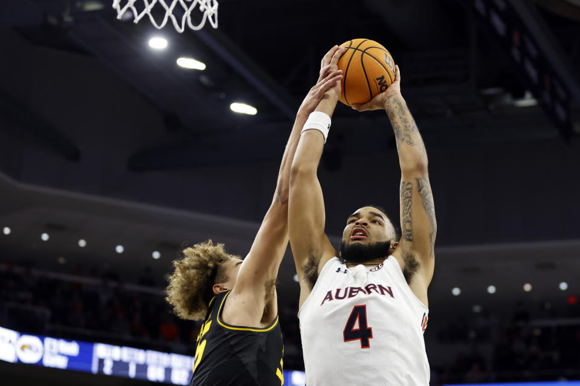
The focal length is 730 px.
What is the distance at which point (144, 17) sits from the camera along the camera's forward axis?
1191 centimetres

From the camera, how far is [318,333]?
10.2ft

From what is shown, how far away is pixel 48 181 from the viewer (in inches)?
607

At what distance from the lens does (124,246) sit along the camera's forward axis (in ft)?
63.6

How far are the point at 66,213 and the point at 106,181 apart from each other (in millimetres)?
1505

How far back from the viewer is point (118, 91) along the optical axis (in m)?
16.4

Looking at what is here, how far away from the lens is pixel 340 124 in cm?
1661

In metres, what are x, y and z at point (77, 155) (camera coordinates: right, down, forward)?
(-4.61, -0.82, 15.73)

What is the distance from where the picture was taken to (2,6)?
1170 centimetres

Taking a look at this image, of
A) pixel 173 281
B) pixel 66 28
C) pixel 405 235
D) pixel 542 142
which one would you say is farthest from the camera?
pixel 542 142

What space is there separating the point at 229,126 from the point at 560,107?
8.04 metres

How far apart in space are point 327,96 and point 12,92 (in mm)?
12445

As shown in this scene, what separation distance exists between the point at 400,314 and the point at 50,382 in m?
10.0

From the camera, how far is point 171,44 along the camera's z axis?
1246 centimetres

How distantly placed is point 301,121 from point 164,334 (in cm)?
1369

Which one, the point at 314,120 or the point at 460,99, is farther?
the point at 460,99

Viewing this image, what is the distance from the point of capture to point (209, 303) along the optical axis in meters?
4.28

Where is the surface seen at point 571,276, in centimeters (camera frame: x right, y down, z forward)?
(742, 220, 1912)

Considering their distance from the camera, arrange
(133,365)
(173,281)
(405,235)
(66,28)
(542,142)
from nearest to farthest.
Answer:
(405,235) → (173,281) → (66,28) → (133,365) → (542,142)

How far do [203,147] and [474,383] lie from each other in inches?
306

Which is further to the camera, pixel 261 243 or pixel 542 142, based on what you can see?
pixel 542 142

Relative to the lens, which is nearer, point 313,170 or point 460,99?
point 313,170

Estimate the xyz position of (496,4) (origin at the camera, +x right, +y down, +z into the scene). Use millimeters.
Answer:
(2567, -2342, 9008)
